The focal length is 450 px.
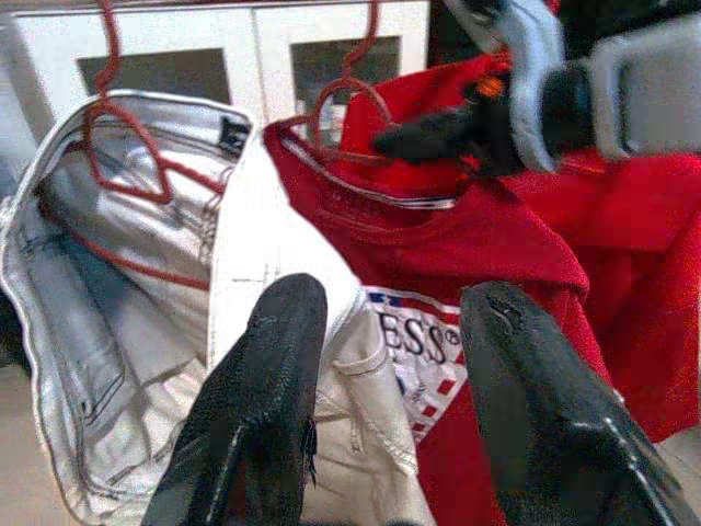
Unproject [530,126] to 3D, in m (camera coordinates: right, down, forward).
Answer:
(0.098, -0.074, 0.242)

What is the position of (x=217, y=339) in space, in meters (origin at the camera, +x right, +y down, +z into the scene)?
(-0.071, 0.041, 0.233)

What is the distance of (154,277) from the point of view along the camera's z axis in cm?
34.9

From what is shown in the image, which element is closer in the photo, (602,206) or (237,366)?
(237,366)

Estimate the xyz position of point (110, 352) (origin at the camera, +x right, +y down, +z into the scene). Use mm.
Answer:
(-191, 72, 348)

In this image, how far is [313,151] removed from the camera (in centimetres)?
37.0

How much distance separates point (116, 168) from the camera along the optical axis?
0.311 metres

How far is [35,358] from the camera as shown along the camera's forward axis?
29.8cm

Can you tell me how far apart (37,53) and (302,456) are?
0.917 meters

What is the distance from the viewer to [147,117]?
28.6 cm

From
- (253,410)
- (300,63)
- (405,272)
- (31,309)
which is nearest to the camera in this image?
(253,410)

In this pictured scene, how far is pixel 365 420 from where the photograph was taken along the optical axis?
344 millimetres

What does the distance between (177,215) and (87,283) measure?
11.5 centimetres

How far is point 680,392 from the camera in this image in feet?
1.273

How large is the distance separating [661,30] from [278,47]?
0.779 meters

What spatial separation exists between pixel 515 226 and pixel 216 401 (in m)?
0.276

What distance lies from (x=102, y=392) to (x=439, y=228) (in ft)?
0.942

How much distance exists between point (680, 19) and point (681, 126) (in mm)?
47

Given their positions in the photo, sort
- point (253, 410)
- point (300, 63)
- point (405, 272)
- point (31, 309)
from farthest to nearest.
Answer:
point (300, 63) → point (405, 272) → point (31, 309) → point (253, 410)

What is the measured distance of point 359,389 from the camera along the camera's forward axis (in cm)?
31.7

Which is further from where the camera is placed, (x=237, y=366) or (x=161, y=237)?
(x=161, y=237)

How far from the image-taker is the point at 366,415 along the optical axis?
33.8 cm

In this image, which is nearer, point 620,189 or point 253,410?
point 253,410
